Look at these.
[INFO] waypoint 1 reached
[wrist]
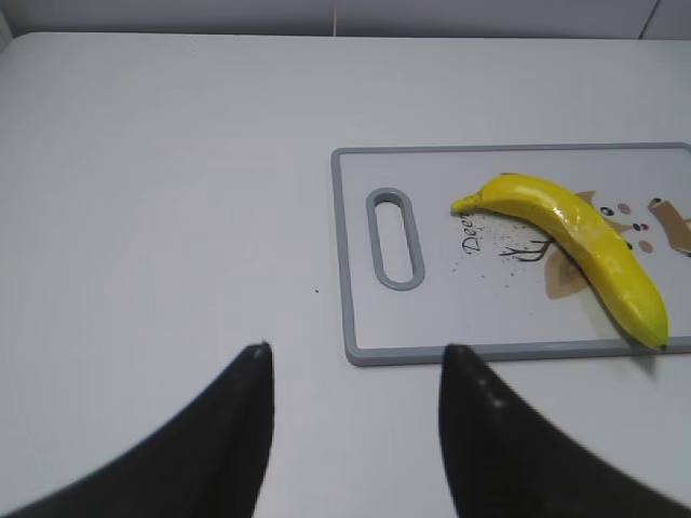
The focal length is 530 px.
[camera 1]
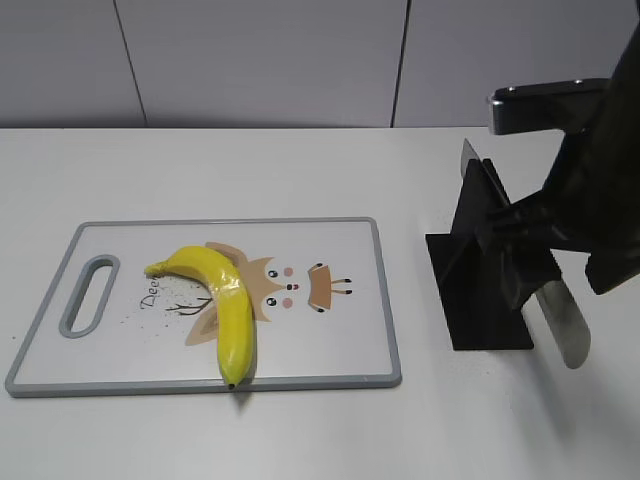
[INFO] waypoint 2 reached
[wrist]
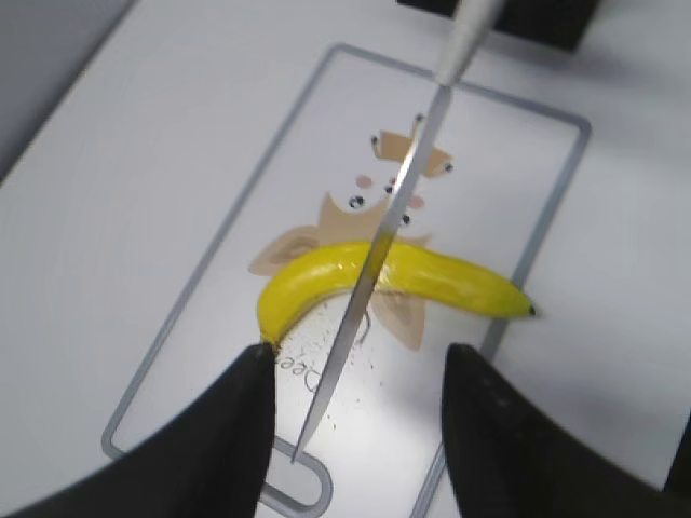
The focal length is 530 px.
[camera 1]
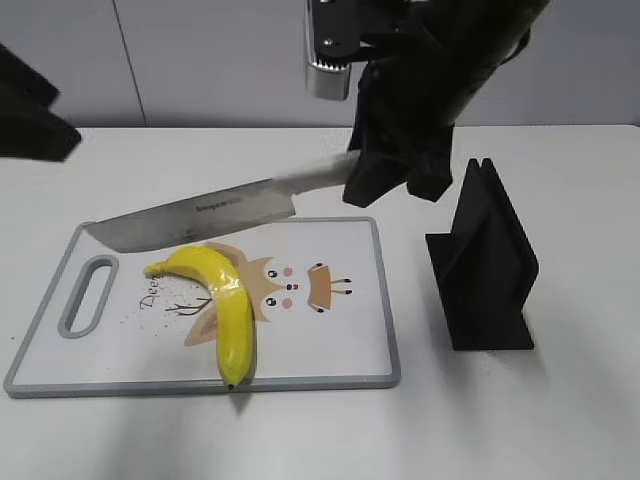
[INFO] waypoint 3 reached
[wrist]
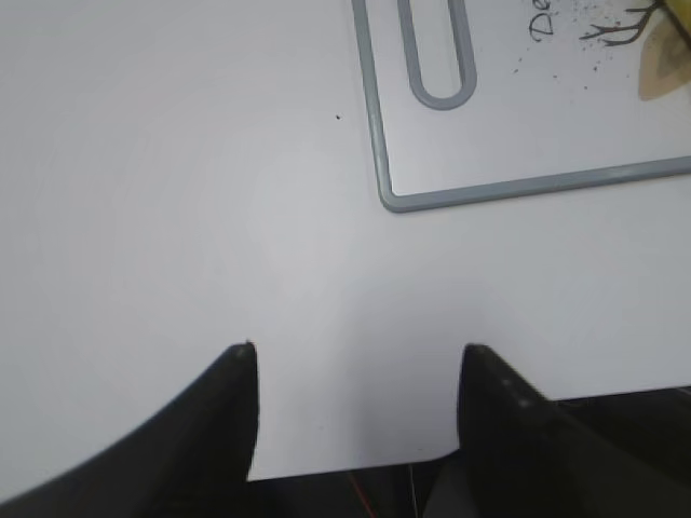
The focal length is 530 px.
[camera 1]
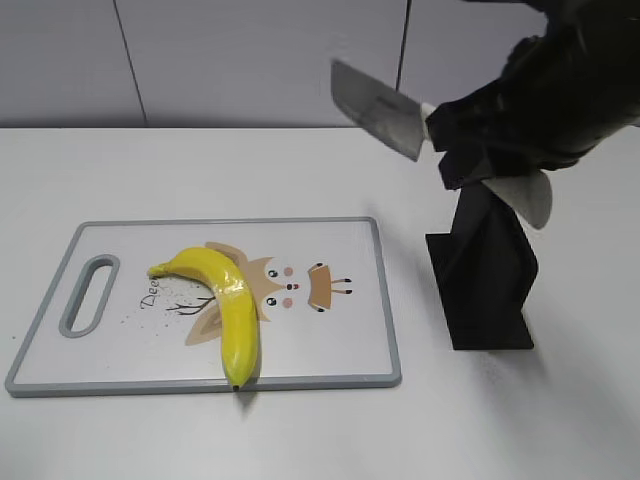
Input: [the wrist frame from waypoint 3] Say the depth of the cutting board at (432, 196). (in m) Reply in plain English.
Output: The picture puts the cutting board at (432, 196) at a depth of 0.315 m.
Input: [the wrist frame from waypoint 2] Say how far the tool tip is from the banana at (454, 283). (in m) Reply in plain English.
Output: Measured at the fingertips, my distance to the banana at (454, 283) is 0.244 m.
